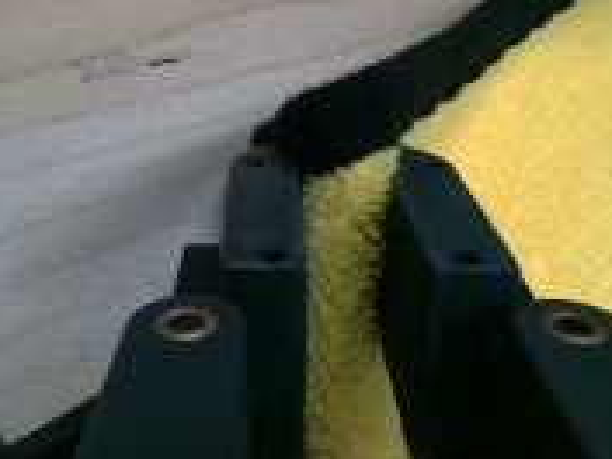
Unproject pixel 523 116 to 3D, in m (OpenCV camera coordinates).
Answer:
(0.036, -0.019, 0.126)

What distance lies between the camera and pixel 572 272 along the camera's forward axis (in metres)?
0.108

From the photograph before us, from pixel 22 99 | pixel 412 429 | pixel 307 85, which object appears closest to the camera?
pixel 412 429

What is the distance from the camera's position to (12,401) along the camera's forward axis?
0.092 meters

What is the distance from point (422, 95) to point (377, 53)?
3.3 cm

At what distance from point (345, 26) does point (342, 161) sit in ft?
0.180

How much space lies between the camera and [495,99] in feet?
0.415

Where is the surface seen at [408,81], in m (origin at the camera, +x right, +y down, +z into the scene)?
(0.015, -0.021, 0.108)

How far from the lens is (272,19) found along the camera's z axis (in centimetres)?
13.6

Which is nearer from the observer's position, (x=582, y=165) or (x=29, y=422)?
(x=29, y=422)

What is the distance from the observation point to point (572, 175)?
0.400 ft

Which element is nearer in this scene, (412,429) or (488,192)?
(412,429)

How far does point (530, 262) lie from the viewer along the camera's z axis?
10.6 cm

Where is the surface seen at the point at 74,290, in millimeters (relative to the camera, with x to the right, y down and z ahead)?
(-31, 8, 101)

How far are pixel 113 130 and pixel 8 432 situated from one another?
0.046 meters

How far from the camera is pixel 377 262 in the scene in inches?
3.62

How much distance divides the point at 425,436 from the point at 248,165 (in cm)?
3.8

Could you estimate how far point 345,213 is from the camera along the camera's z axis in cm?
9.4

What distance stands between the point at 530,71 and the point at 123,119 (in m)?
0.072

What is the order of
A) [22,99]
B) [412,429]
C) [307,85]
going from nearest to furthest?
[412,429], [22,99], [307,85]

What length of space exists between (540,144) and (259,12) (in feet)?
0.179

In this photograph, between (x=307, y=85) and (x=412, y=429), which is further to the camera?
(x=307, y=85)

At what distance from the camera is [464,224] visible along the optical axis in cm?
8.2
